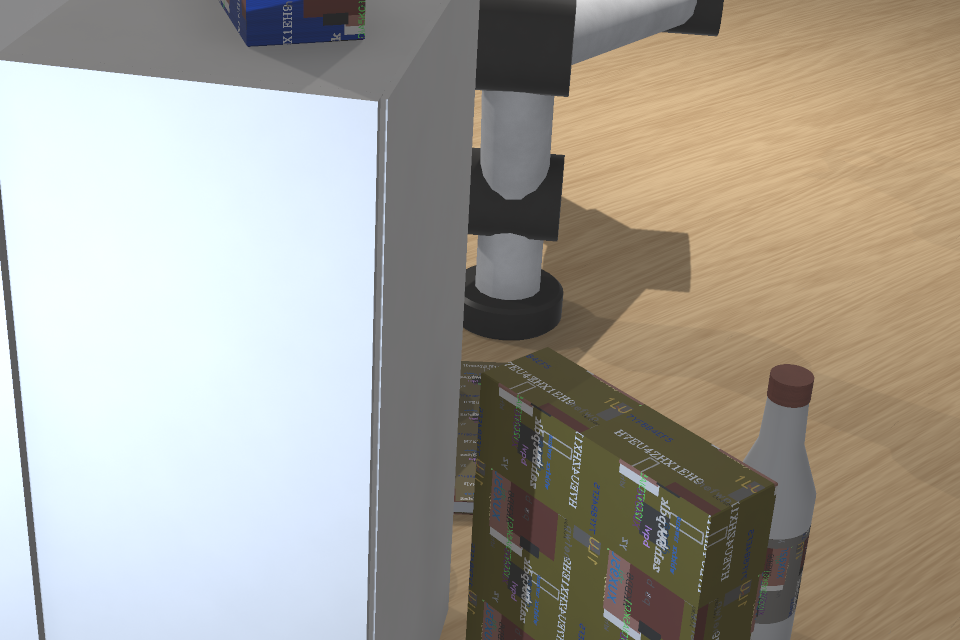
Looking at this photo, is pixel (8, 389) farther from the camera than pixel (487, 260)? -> nope
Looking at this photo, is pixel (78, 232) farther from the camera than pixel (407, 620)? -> nope
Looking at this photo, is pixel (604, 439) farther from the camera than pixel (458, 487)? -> nope
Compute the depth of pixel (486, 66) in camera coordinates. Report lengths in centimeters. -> 140.5 centimeters
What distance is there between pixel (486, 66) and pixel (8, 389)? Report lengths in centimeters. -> 65.8 centimeters
